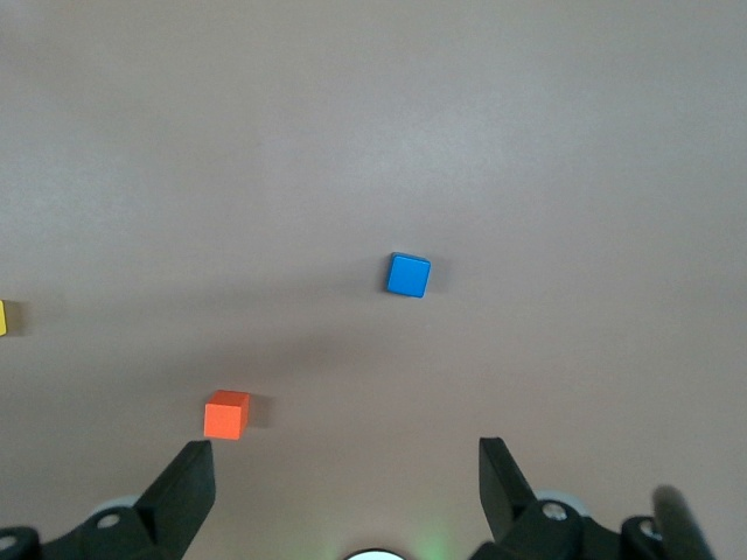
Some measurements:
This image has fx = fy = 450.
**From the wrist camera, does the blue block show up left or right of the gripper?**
right

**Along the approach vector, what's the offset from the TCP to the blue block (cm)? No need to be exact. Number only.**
44

